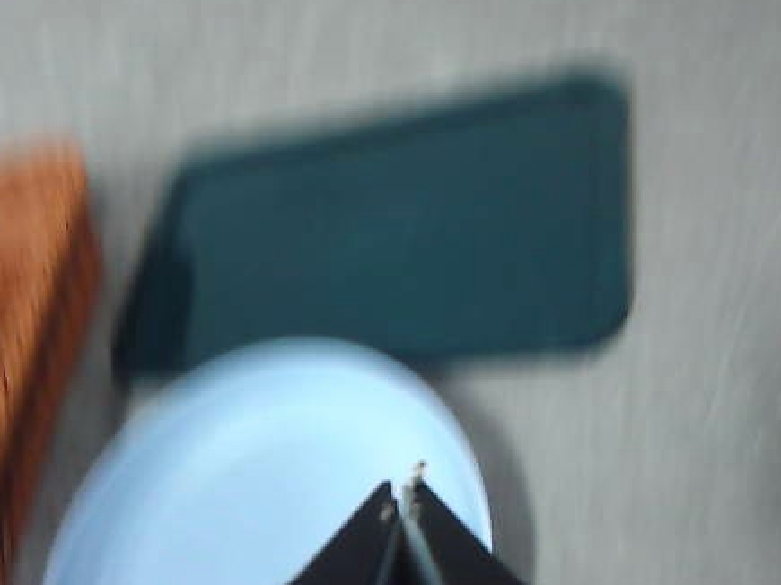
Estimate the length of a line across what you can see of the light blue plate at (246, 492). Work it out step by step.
Real size: about 18.4 cm
Opposite edges: (49, 562), (454, 418)
Apparent size = sqrt((454 - 49)^2 + (562 - 418)^2) = 430 px
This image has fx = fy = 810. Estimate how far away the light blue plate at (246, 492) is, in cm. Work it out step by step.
Depth = focal length * real size / apparent size = 810 * 18.4 / 430 = 34.7 cm
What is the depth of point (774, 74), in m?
0.361
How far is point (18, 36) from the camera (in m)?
0.645
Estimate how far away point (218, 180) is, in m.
0.462
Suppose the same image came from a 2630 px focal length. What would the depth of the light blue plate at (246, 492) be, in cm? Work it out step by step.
Depth = focal length * real size / apparent size = 2630 * 18.4 / 430 = 112.5 cm
